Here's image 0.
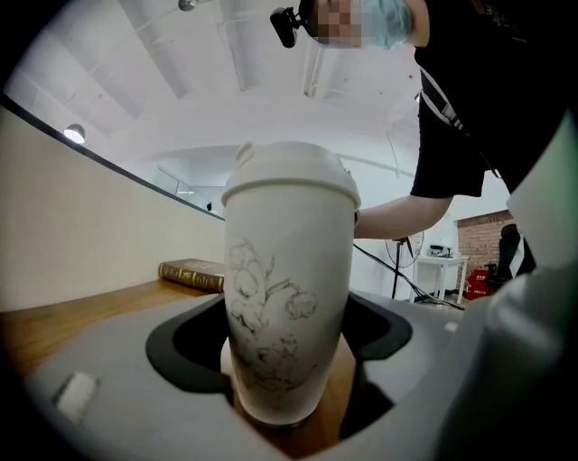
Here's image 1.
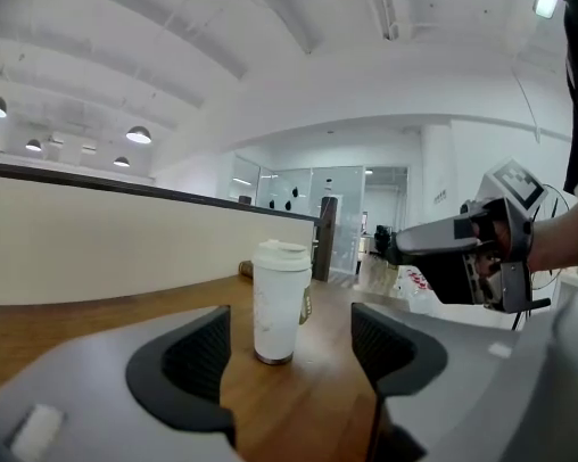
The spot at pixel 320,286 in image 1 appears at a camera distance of 623mm.
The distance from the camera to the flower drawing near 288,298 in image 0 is 61mm.
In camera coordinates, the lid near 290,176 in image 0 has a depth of 62mm.
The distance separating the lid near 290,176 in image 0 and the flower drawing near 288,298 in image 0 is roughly 59mm.
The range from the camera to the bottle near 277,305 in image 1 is 227mm.
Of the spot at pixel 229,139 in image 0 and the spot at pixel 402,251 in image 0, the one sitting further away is the spot at pixel 229,139 in image 0.
